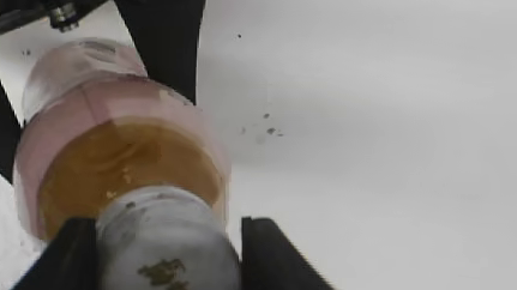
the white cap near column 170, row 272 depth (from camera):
11.2 cm.
